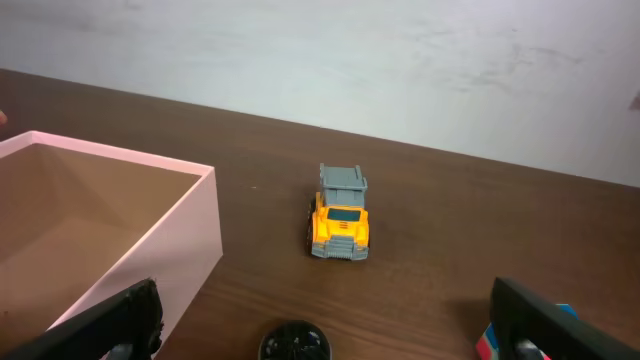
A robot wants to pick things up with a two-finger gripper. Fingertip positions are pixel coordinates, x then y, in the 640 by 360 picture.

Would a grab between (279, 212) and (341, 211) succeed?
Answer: No

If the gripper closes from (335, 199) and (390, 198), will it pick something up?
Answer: No

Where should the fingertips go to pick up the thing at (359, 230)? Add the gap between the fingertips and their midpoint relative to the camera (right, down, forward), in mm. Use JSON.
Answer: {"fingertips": [[306, 205], [371, 209]], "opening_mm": 71, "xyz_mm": [24, 31, 351]}

